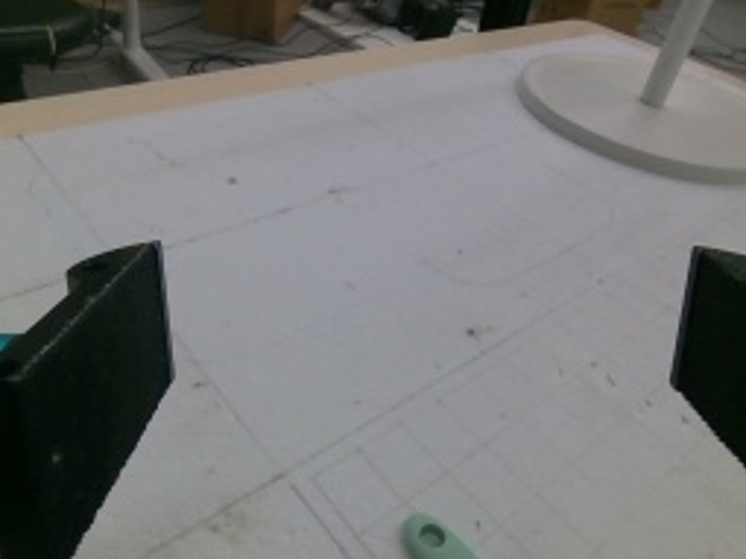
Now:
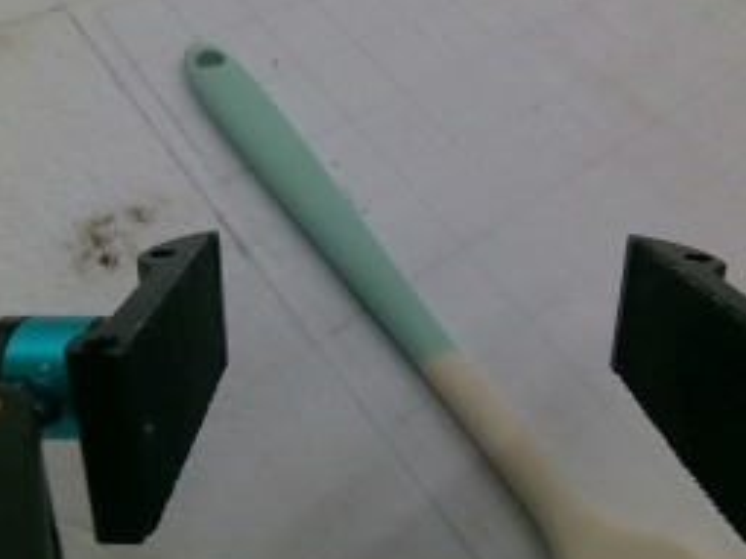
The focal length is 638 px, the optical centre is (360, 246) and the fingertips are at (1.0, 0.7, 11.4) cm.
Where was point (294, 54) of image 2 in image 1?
[490, 513]
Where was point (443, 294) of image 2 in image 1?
out of view
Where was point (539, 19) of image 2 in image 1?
[678, 451]
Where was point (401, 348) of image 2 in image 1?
out of view
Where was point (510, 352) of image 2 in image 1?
out of view
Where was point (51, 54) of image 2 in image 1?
[284, 531]
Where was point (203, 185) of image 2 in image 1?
out of view
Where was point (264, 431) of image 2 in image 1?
out of view
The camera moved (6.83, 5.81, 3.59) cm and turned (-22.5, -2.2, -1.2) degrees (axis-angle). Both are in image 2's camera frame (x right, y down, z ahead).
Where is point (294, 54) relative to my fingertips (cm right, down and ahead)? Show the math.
Same point in image 1: (490, 513)
Lens distortion: small
With the camera's turn undone = (490, 513) rotated by (22.5, 2.2, 1.2) degrees = (502, 252)
Shift in x = 502 - 294 = 208 px
Pixels from centre = 502 - 360 = 142 px
Depth = (focal length * move right - pixels from centre * move ahead) / shift = (638 * 6.83 - 142 * 3.59) / 208 = (4357.54 - 509.78) / 208 = 3847.76 / 208 = 18.5 cm
Right of the camera = (x - centre x) * depth / focal length = (294 - 360) * 18.5 / 638 = -1.9 cm
Down from the camera = (y - centre y) * depth / focal length = (54 - 246) * 18.5 / 638 = -5.6 cm
Offset = (right, down, depth) - fingertips = (-1.9, -5.6, 18.5) - (1.0, 0.7, 11.4) = (-2.9, -6.3, 7.1) cm
Between the fingers? no
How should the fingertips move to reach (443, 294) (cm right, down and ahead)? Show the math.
Same point in image 1: out of view, so can't triangulate
Depth by eye: about 15.0 cm
Right of the camera = (x - centre x) * depth / focal length = (443 - 360) * 15.0 / 638 = 2.0 cm
Down from the camera = (y - centre y) * depth / focal length = (294 - 246) * 15.0 / 638 = 1.1 cm
Offset = (right, down, depth) - fingertips = (2.0, 1.1, 15.0) - (1.0, 0.7, 11.4) = (1.0, 0.4, 3.6) cm
Between the fingers? no
